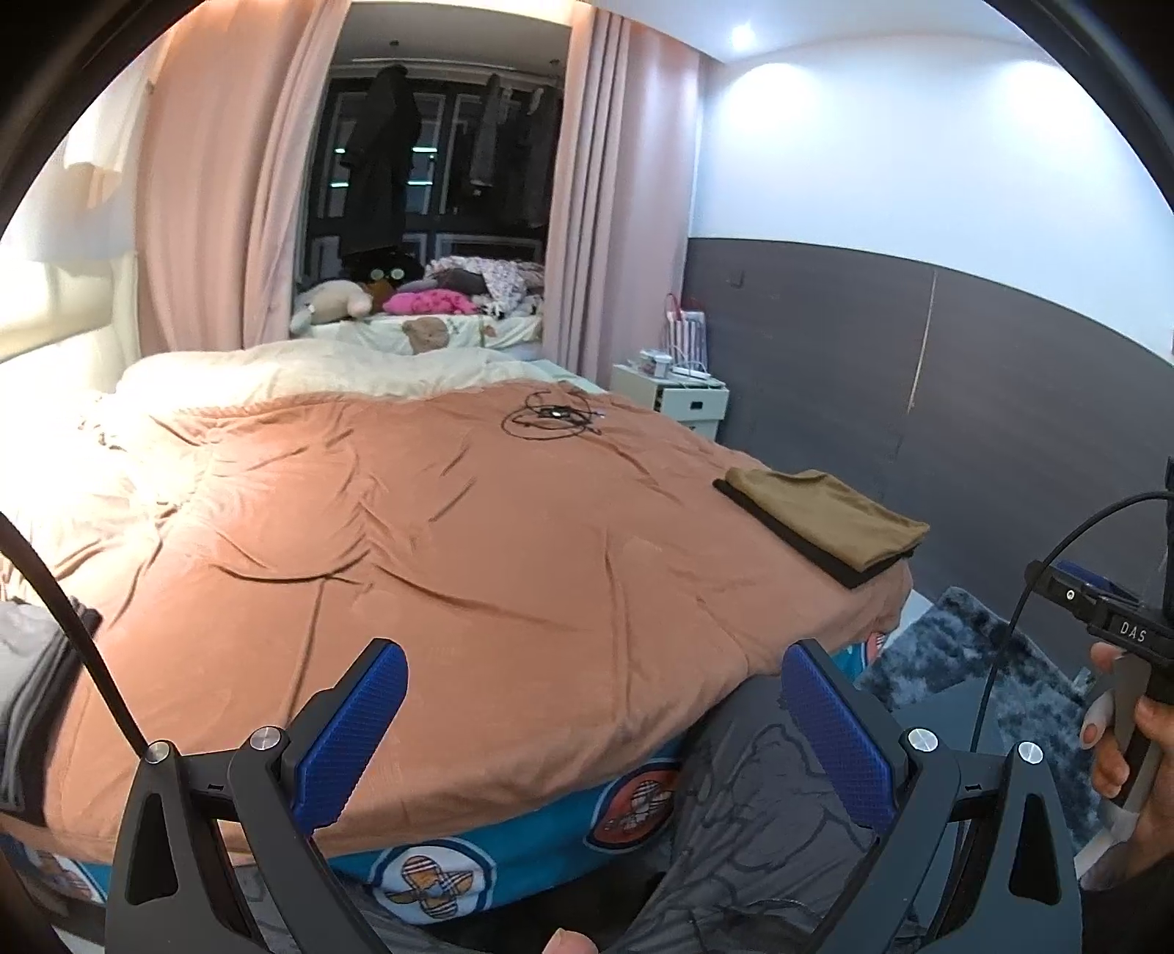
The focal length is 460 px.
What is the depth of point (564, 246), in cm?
163.4
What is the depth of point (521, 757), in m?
0.335
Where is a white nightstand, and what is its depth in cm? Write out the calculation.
Pixel: (695, 402)
Edges: (622, 364), (725, 415)
Size in pixels = √((725 − 622)² + (415 − 364)²) = 115 px
Physical size ≈ 51.8 cm
Depth = focal length × physical size ÷ size in pixels = 460 × 51.8 ÷ 115 = 207.2 cm
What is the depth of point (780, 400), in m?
1.743
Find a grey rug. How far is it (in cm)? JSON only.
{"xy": [952, 643], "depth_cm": 93.1}
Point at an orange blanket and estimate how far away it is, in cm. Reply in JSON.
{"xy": [572, 597], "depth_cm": 52.8}
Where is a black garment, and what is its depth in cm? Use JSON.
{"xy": [376, 157], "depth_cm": 140.8}
